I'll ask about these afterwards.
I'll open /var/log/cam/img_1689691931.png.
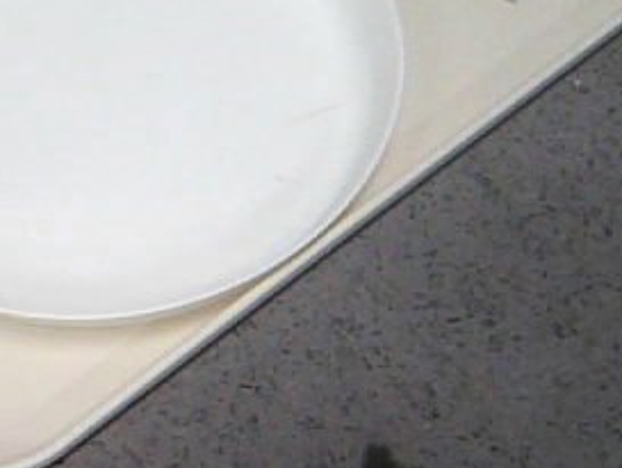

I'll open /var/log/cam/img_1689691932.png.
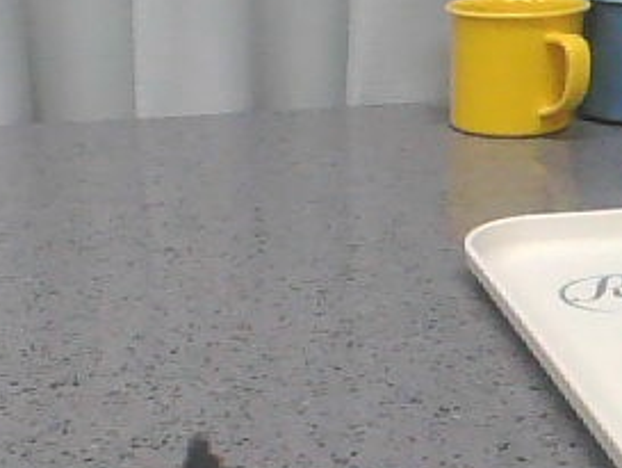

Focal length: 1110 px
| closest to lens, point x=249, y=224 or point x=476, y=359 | point x=476, y=359 |
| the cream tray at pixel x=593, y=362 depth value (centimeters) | 36.1 |
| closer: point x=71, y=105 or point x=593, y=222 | point x=593, y=222 |
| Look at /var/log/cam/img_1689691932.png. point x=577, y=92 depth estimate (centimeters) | 61.9 |
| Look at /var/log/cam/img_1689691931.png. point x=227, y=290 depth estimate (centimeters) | 30.5 |
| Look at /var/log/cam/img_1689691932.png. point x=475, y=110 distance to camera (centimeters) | 64.4 |
